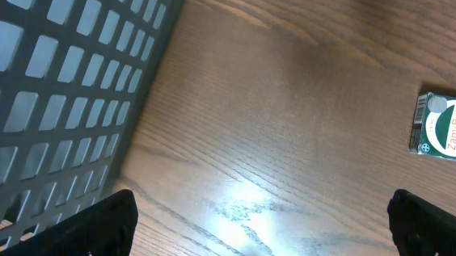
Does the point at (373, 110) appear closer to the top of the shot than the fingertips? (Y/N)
Y
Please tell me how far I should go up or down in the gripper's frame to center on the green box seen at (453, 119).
down 4.7cm
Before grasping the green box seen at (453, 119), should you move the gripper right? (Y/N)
Y
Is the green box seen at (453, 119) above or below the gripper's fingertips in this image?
above
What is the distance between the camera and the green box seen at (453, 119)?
roughly 25.7cm
